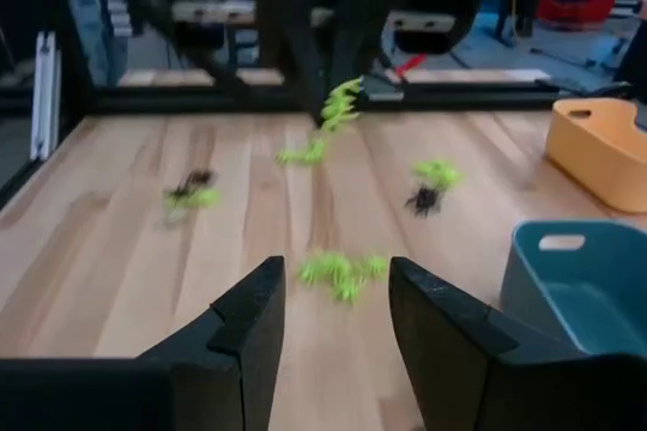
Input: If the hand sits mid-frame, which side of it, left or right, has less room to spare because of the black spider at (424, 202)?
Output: right
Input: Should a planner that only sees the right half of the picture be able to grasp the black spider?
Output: yes
